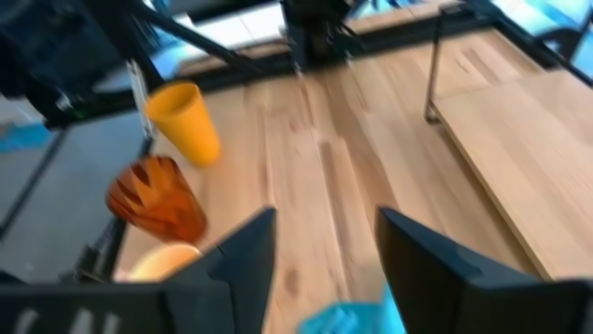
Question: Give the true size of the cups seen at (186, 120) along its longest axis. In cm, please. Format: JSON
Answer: {"answer_cm": 14}

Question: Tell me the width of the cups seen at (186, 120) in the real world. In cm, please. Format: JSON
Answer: {"answer_cm": 8}

